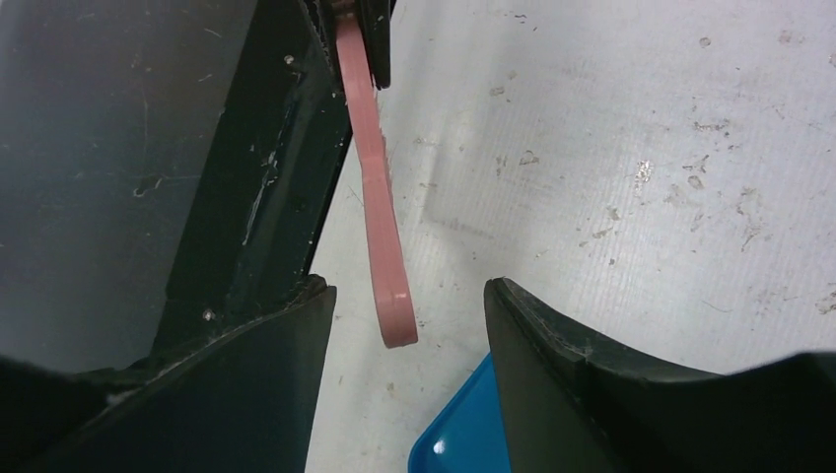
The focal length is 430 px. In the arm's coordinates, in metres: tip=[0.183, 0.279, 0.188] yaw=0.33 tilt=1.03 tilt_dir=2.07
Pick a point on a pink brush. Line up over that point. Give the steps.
Pink brush: at (390, 285)
Spot straight below the gripper: (475, 292)
Gap right in the image: about 0.011 m, after correcting for the viewing angle (in raw pixels, the point is left of the landing spot)
Gap up in the image: about -0.001 m
Image right, in the arm's axes = (cos(yaw), sin(yaw)) = (cos(0.33), sin(0.33)) = (0.946, 0.324)
Image up, in the arm's axes = (-sin(yaw), cos(yaw)) = (-0.324, 0.946)
Move = gap right * image right + gap up * image up = 0.011 * (0.946, 0.324) + (-0.001) * (-0.324, 0.946) = (0.011, 0.003) m
Goal = tip + move = (0.183, 0.279) + (0.011, 0.003) = (0.194, 0.282) m
Length of the move = sqrt(0.011^2 + 0.003^2) = 0.011 m
Lined up already (within 0.02 m)? 0.011 < 0.02, so yes
